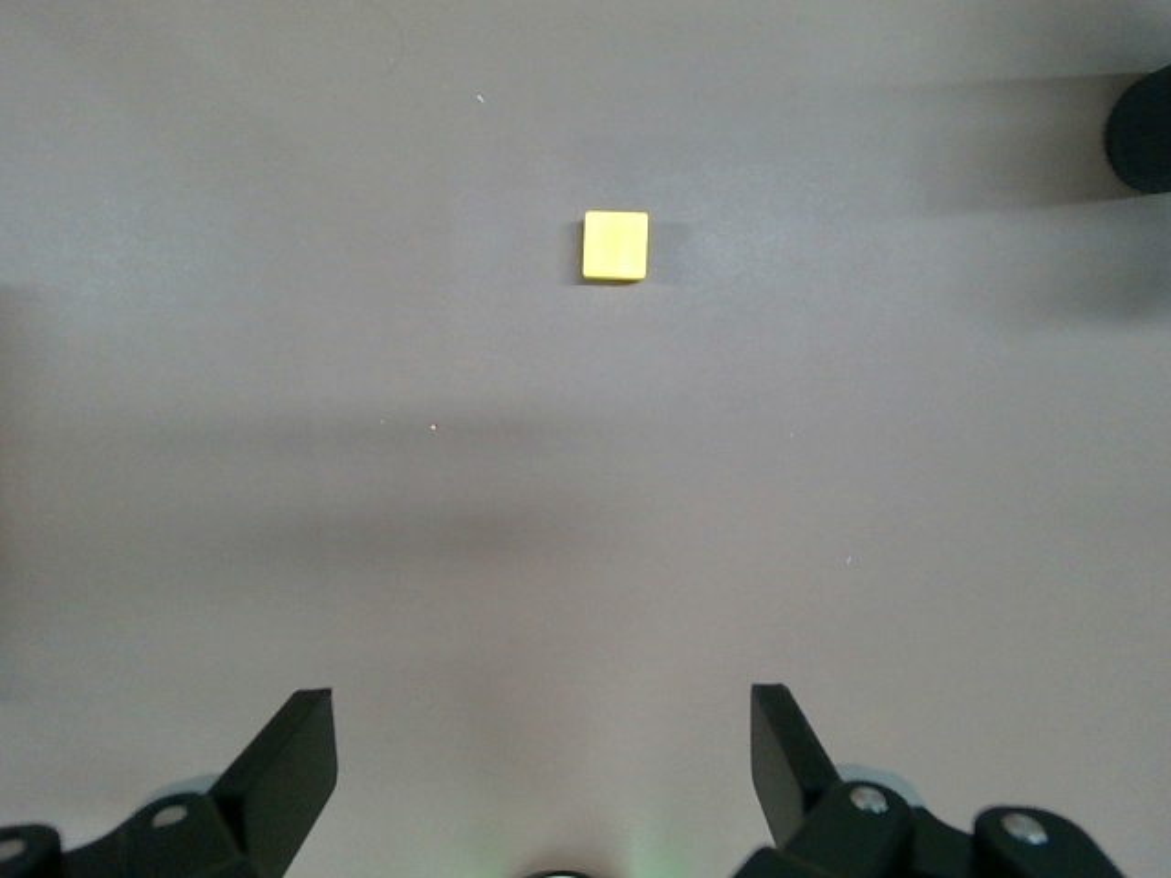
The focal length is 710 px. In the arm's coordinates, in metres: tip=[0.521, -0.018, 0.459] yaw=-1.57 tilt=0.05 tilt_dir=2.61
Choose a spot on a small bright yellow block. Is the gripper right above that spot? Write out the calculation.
Small bright yellow block: pixel (615, 233)
Where the gripper would land: (587, 424)
Gap right in the picture ~ 0.024 m
Gap up in the picture ~ 0.156 m
Picture right, in the arm's axes = (cos(yaw), sin(yaw)) = (cos(-1.57), sin(-1.57)) = (0.001, -1.000)
Picture up, in the arm's axes = (-sin(yaw), cos(yaw)) = (1.000, 0.001)
Move = gap right * picture right + gap up * picture up = 0.024 * (0.001, -1.000) + 0.156 * (1.000, 0.001) = (0.156, -0.024) m
Target = tip + move = (0.521, -0.018) + (0.156, -0.024) = (0.677, -0.042) m
Length of the move = sqrt(0.156**2 + (-0.024)**2) = 0.158 m
Lined up (within 0.02 m)? 0.158 >= 0.02, so no
